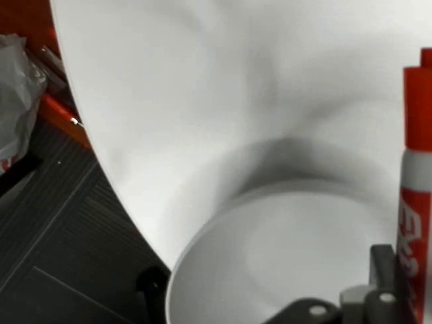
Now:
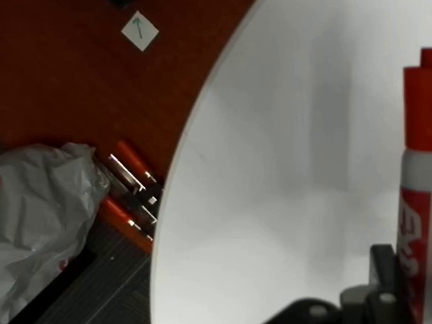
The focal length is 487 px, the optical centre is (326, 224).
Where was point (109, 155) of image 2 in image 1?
[42, 46]
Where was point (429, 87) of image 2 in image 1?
moved
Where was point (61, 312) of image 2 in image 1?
[12, 225]
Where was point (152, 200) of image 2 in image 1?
hidden
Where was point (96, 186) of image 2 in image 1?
[31, 78]
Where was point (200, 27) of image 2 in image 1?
out of view
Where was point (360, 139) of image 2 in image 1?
out of view
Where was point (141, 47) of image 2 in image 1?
out of view
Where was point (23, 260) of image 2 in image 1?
out of view
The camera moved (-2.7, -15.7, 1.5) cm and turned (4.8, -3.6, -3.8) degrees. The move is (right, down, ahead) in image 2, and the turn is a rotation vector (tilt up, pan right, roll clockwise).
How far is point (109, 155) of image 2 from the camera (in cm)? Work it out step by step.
Same point in image 1: (42, 46)
Lens distortion: small
With the camera's turn undone = (42, 46) rotated by (-4.8, 3.6, 3.8) degrees = (99, 80)
Parallax in y = 80 - 155 = -75 px
Pixels from centre = 80 - 224 = -144 px
Depth = (focal length * move down - pixels from centre * move ahead) / parallax = (487 * (-15.7) - (-144) * 1.5) / (-75) = (-7645.9 - (-216)) / (-75) = -7429.9 / (-75) = 99.1 cm
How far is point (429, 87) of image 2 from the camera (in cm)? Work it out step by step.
Same point in image 1: it moved, so can't triangulate
Depth by eye ≈ 13.1 cm
